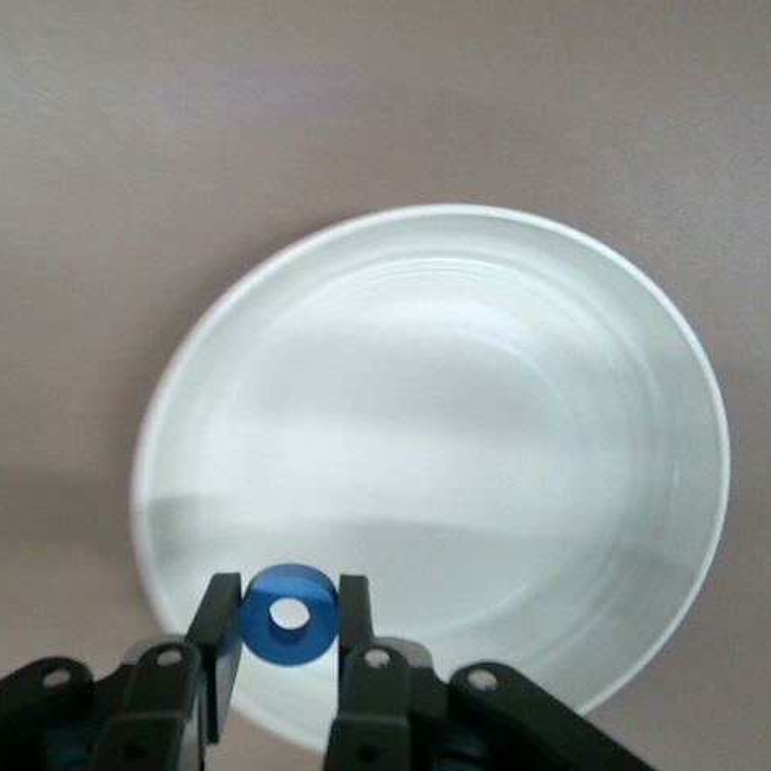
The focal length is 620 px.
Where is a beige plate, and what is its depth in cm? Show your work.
Position in the image: (458, 420)
Endpoints: (160, 384), (727, 498)
Size in the image = sqrt((727 - 160)^2 + (498 - 384)^2) = 578 px
Physical size: about 19.1 cm
Distance from the camera = focal length * physical size / size in the image = 620 * 19.1 / 578 = 20.5 cm
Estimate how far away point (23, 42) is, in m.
0.189
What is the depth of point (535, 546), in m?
0.233
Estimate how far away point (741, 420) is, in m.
0.232
